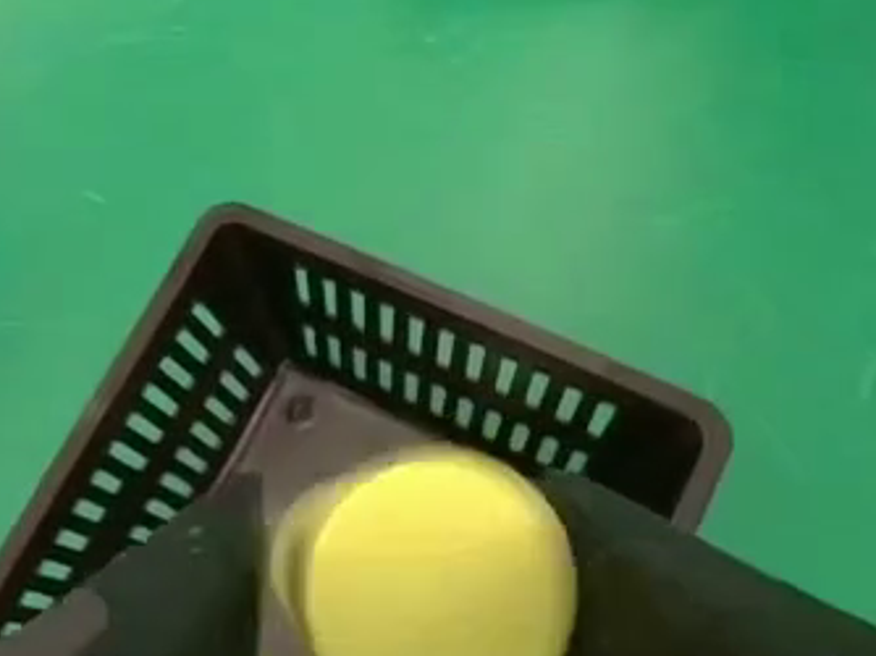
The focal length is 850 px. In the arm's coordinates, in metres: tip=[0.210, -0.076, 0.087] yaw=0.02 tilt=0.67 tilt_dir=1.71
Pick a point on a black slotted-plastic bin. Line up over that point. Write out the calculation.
Black slotted-plastic bin: pixel (525, 421)
Spot straight below the gripper: (400, 523)
Error right in the picture ≈ 0.027 m
Error up in the picture ≈ 0.030 m
Picture right, in the arm's axes = (cos(yaw), sin(yaw)) = (cos(0.02), sin(0.02)) = (1.000, 0.020)
Picture up, in the arm's axes = (-sin(yaw), cos(yaw)) = (-0.020, 1.000)
Move = error right * picture right + error up * picture up = 0.027 * (1.000, 0.020) + 0.030 * (-0.020, 1.000) = (0.026, 0.031) m
New position = tip + move = (0.210, -0.076) + (0.026, 0.031) = (0.236, -0.045) m
Distance to move = sqrt(0.026^2 + 0.031^2) = 0.040 m
Already lined up (within 0.02 m)? 0.040 >= 0.02, so no
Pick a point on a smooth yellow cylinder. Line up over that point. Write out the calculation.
Smooth yellow cylinder: pixel (426, 586)
Spot straight below the gripper: (400, 523)
Error right in the picture ≈ 0.003 m
Error up in the picture ≈ -0.010 m
Picture right, in the arm's axes = (cos(yaw), sin(yaw)) = (cos(0.02), sin(0.02)) = (1.000, 0.020)
Picture up, in the arm's axes = (-sin(yaw), cos(yaw)) = (-0.020, 1.000)
Move = error right * picture right + error up * picture up = 0.003 * (1.000, 0.020) + (-0.010) * (-0.020, 1.000) = (0.003, -0.010) m
New position = tip + move = (0.210, -0.076) + (0.003, -0.010) = (0.213, -0.086) m
Distance to move = sqrt(0.003^2 + (-0.010)^2) = 0.010 m
Already lined up (within 0.02 m)? 0.010 < 0.02, so yes
